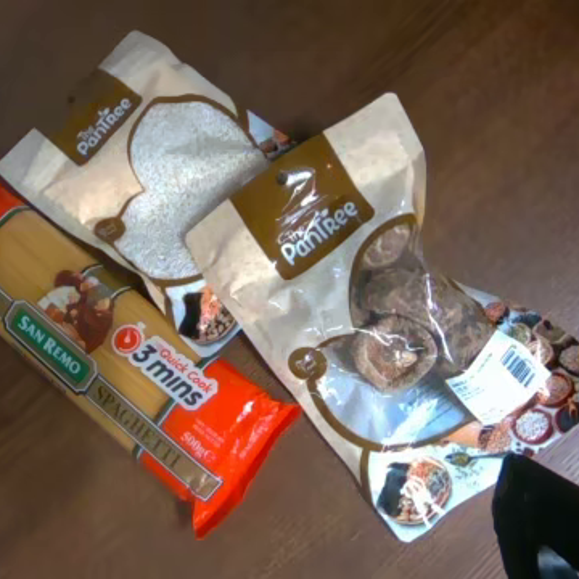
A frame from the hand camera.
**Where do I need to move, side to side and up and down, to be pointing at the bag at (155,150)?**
Correction is 6.1 cm to the left and 0.7 cm up.

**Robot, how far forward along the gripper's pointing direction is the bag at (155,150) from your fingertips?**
Something like 30.3 cm.

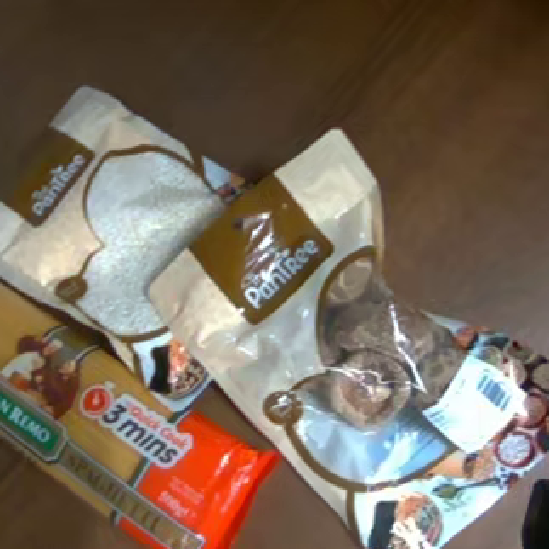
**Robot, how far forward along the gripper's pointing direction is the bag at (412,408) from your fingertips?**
Something like 19.4 cm.

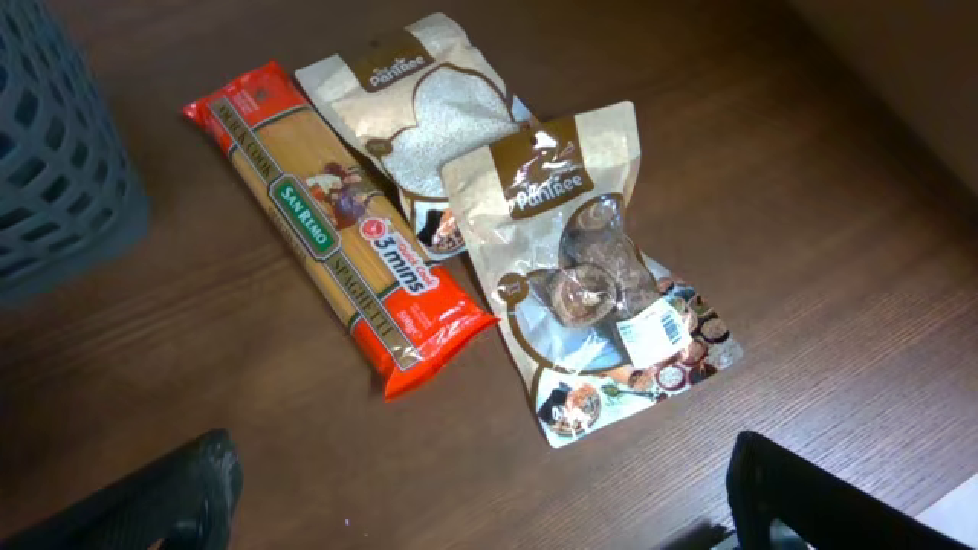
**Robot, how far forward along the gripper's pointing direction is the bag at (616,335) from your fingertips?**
Something like 25.2 cm.

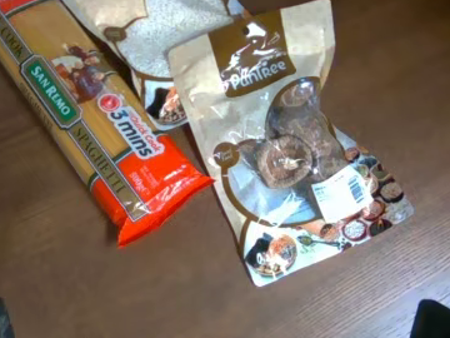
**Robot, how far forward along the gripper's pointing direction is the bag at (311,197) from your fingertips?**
Something like 25.6 cm.

